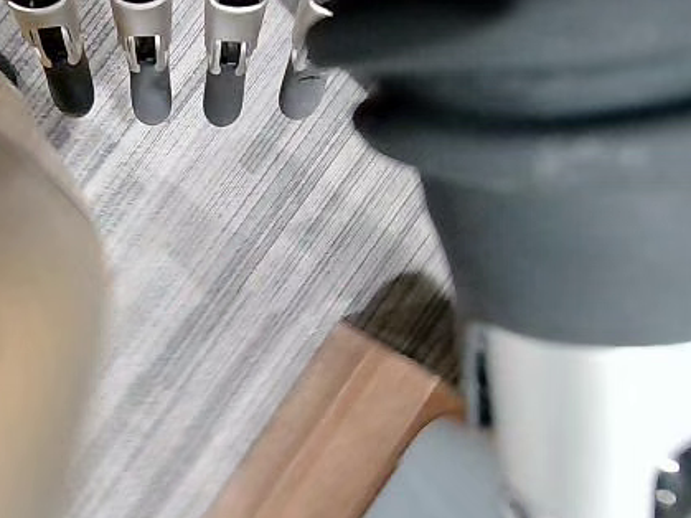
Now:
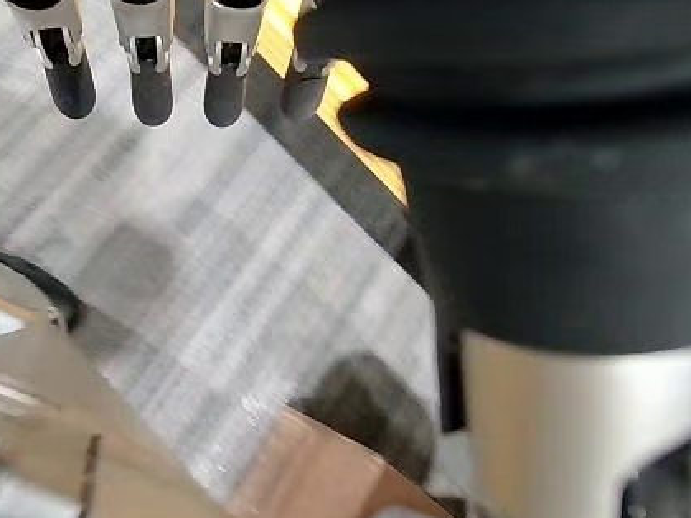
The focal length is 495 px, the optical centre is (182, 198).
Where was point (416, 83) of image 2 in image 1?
on the gripper
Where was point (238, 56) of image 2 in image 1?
on the gripper
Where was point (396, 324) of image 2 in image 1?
hidden
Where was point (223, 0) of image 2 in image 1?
on the gripper
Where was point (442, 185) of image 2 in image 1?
on the gripper
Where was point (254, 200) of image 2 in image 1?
[317, 133]
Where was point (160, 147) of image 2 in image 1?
hidden
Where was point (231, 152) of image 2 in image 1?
hidden
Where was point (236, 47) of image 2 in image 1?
on the gripper
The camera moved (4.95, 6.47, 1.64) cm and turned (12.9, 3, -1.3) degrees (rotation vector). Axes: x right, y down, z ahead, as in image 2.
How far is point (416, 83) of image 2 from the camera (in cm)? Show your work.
Match in image 1: it moves with the camera, so can't triangulate
Depth ≈ 5.9 cm
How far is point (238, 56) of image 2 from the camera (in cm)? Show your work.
Match in image 1: it moves with the camera, so can't triangulate
Depth ≈ 16.9 cm
